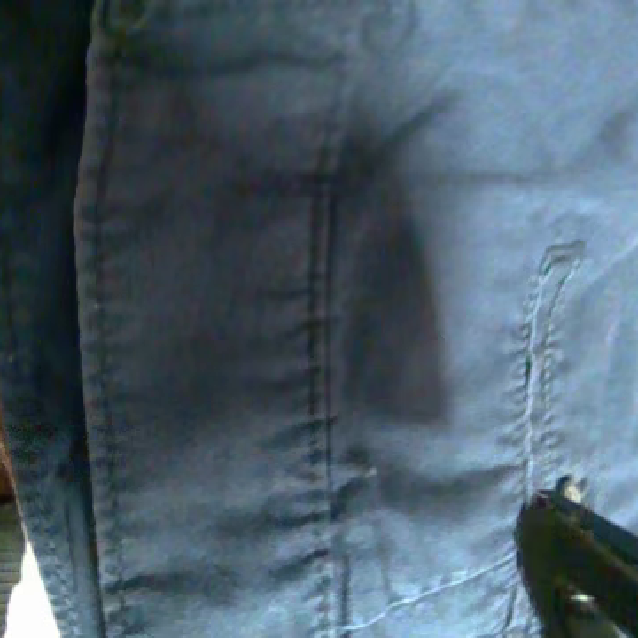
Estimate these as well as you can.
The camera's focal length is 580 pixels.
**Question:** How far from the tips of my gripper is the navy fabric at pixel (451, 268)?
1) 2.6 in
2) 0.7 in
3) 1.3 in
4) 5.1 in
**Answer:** 1

